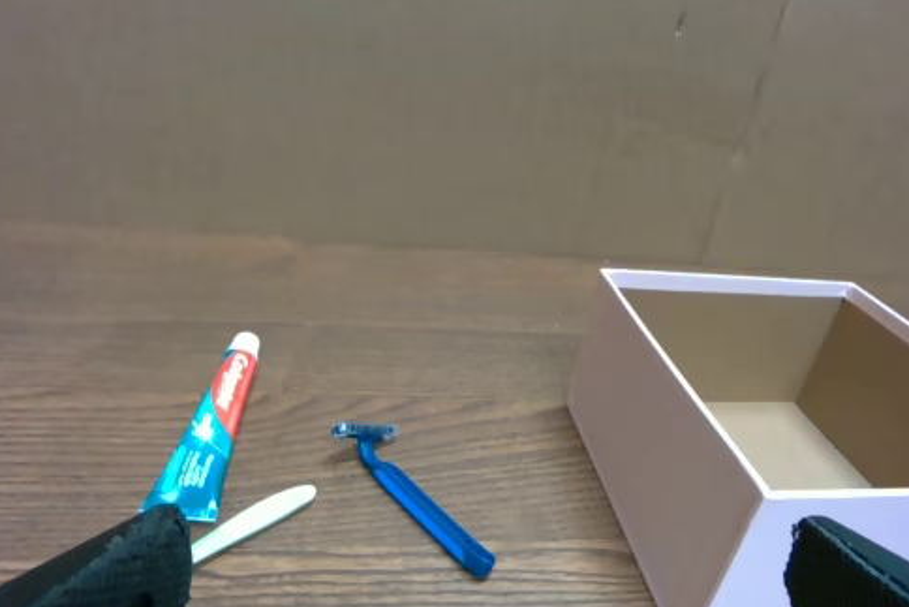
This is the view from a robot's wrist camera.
Question: If the toothpaste tube were knocked straight sideways toward the farther of the photo's left and right edges, which edge would it head for, right or left?
A. right
B. left
Answer: A

Question: Nudging the toothpaste tube so it sits further from the image's vertical centre line means moving it which way, left or right?
A. left
B. right
Answer: A

